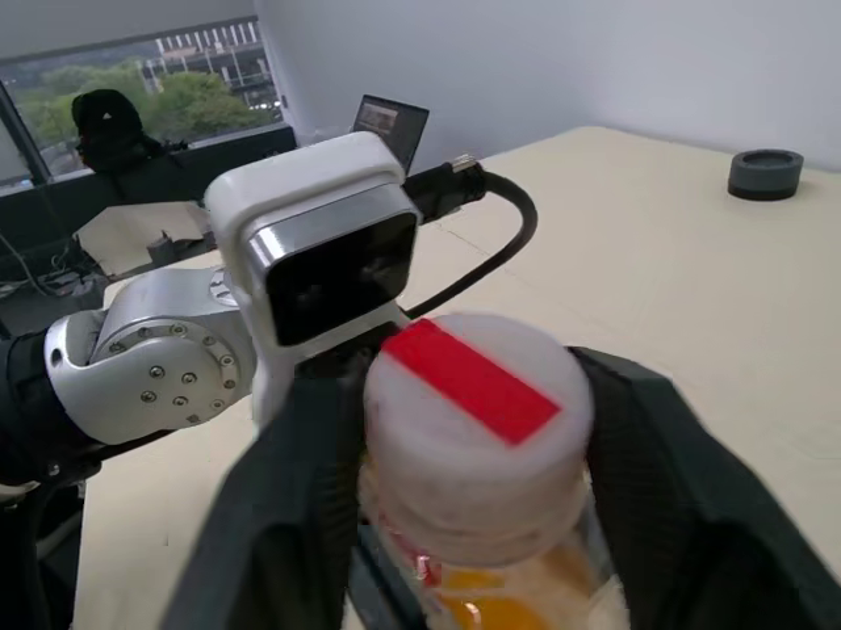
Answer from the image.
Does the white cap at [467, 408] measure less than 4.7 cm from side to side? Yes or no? yes
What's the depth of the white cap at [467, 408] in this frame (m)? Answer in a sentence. The white cap at [467, 408] lies at roughly 0.085 m from the camera.
